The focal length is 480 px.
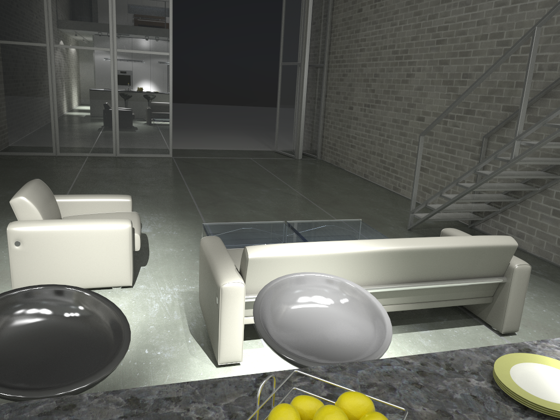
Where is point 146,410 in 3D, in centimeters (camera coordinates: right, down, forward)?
(-25, 38, 92)

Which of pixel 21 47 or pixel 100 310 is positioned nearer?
pixel 100 310

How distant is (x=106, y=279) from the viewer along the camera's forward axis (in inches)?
143

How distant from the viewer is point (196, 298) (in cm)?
362

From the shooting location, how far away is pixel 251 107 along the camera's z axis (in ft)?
101

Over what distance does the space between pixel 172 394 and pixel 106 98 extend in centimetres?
919

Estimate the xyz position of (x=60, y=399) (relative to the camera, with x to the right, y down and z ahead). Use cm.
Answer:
(-42, 37, 93)

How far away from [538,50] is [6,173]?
7.41m

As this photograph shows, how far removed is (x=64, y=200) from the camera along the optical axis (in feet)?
13.6

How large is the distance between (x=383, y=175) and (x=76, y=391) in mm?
7319

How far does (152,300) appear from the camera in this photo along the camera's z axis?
356 centimetres

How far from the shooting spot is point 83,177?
7544 millimetres

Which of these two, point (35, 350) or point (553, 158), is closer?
point (35, 350)

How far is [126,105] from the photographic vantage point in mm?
9392

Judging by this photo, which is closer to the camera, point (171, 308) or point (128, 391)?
point (128, 391)

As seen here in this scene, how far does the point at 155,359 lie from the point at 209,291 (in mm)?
491

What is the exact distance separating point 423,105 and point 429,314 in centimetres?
418

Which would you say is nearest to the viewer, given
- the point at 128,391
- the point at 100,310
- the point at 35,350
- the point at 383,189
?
the point at 128,391

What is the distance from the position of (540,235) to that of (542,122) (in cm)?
165

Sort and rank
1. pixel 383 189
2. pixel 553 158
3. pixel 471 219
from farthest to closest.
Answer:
pixel 383 189
pixel 471 219
pixel 553 158

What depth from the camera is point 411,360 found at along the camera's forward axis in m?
1.14

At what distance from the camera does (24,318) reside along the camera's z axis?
148 cm

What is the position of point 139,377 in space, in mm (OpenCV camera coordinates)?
(-765, 912, 2647)
